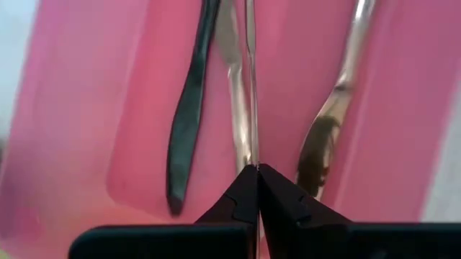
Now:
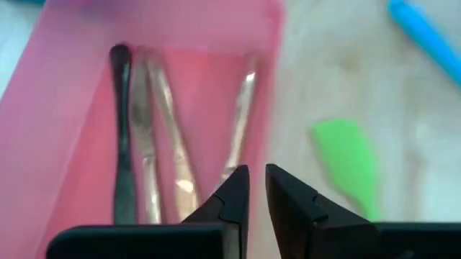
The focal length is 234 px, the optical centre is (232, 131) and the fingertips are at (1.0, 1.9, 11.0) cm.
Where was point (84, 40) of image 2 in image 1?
out of view
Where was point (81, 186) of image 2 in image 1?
[147, 100]
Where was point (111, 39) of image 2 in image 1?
out of view
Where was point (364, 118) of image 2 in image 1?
out of view
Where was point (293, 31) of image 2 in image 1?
out of view
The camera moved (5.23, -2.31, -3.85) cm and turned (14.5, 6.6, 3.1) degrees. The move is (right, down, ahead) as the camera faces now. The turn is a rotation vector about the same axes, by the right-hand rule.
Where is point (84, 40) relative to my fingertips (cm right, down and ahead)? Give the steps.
Match in image 1: out of view, so can't triangulate
Depth ~ 21.6 cm
Right of the camera ~ -13.8 cm
Down from the camera ~ -8.6 cm
From the fingertips = (right, down, depth) - fingertips = (-13.8, -8.6, 21.6) - (1.0, 1.9, 11.0) = (-14.8, -10.5, 10.6) cm
If I closed now, would that point be between the fingertips? no
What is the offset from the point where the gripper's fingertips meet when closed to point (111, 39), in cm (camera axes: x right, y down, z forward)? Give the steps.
Match in image 1: out of view, so can't triangulate
Depth ~ 23.4 cm
Right of the camera ~ -12.3 cm
Down from the camera ~ -9.4 cm
From the fingertips = (right, down, depth) - fingertips = (-12.3, -9.4, 23.4) - (1.0, 1.9, 11.0) = (-13.3, -11.3, 12.4) cm
If I closed now, would that point be between the fingertips? no
